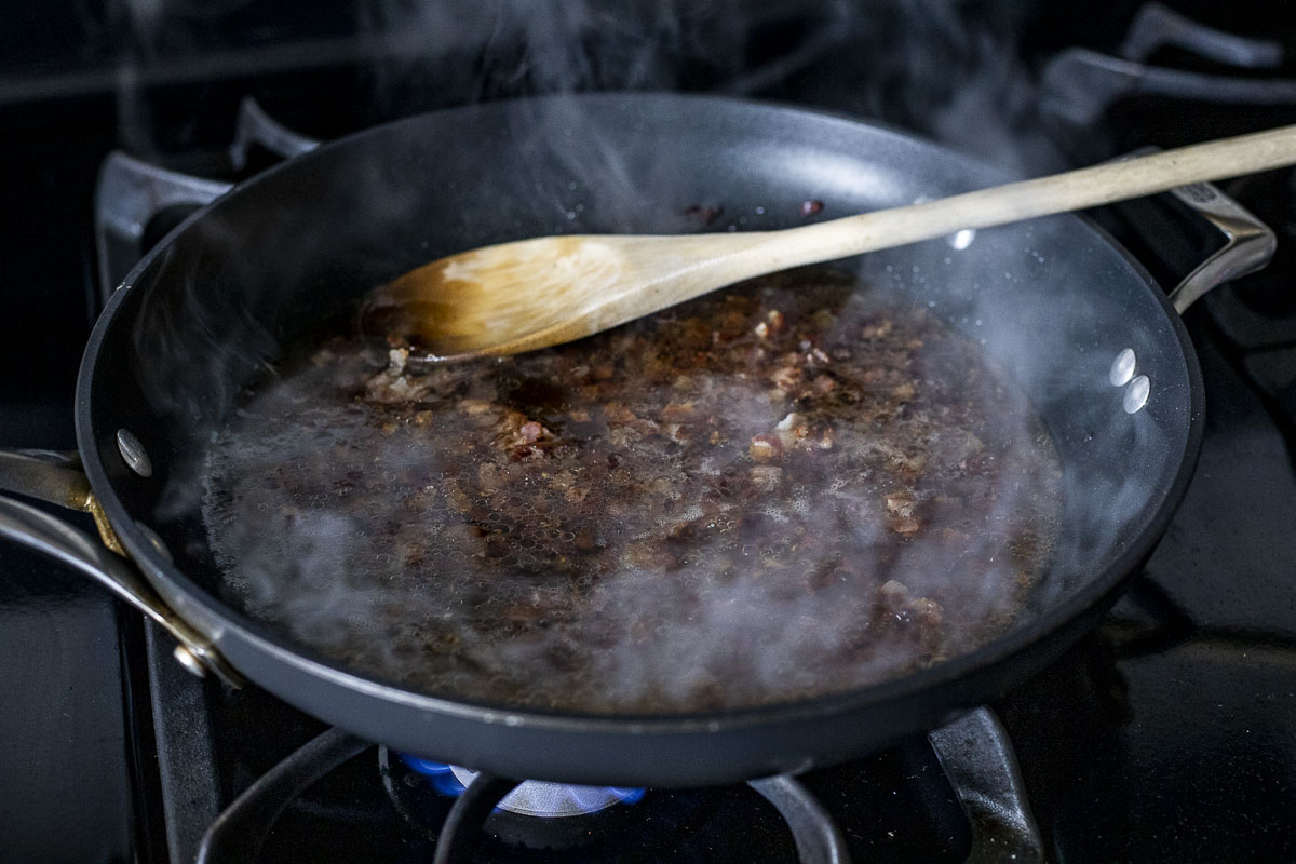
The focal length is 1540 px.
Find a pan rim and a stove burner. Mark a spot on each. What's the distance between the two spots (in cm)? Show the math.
Pan rim: pixel (643, 723), depth ≈ 38.4 cm
Stove burner: pixel (529, 792), depth ≈ 46.5 cm
Offset across the image ≈ 5.0 cm
Depth offset = 46.5 − 38.4 = 8.1 cm
Total distance = √(offset across the image² + depth offset²) = √(5.0² + 8.1²) = 9.5 cm
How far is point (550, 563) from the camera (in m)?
0.500
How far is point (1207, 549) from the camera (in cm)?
55.0
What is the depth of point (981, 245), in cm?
61.4
